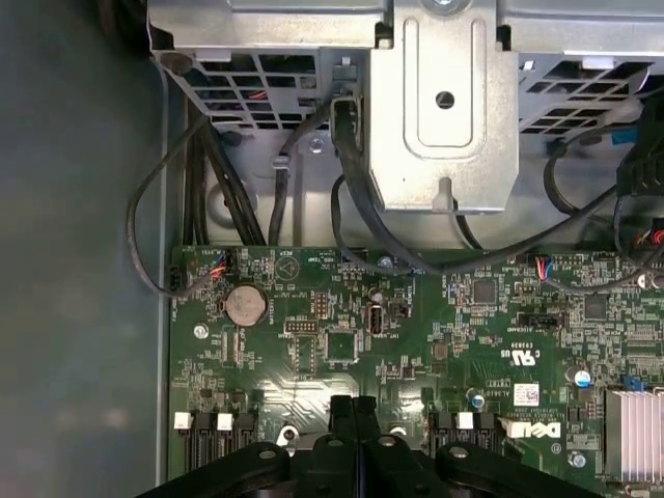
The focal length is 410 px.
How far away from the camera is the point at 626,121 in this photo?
0.634 ft

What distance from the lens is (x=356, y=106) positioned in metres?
0.15

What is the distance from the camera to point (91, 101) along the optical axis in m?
0.14

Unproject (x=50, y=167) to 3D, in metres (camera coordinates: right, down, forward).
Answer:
(-0.083, -0.026, 0.122)

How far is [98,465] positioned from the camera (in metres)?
0.15

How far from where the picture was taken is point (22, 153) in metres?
0.11

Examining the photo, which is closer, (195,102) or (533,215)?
(195,102)

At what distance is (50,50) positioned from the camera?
121 millimetres

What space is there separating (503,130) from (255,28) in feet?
0.29

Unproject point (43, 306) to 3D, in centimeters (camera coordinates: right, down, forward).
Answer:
(-8.3, 1.5, 11.8)

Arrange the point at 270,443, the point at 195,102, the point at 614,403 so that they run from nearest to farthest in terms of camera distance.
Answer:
1. the point at 270,443
2. the point at 195,102
3. the point at 614,403

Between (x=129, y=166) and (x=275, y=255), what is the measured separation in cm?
7.9

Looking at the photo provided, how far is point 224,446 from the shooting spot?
20.4 centimetres

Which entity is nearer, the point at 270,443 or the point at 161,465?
the point at 270,443

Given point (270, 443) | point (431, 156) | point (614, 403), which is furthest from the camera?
point (614, 403)

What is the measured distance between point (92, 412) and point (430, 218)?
0.18 meters

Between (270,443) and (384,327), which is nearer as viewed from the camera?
(270,443)

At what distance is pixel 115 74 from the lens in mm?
159

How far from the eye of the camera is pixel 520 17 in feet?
0.44

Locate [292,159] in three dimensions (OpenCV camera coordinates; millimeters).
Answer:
(-21, -52, 227)

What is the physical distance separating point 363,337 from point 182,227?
114 millimetres

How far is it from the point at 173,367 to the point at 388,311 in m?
0.11

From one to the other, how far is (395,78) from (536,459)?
0.656 ft
